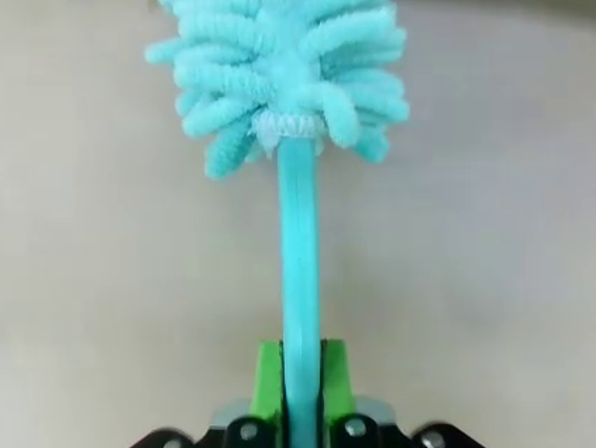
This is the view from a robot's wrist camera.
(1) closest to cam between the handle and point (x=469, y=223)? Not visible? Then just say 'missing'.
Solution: The handle is the nearer one.
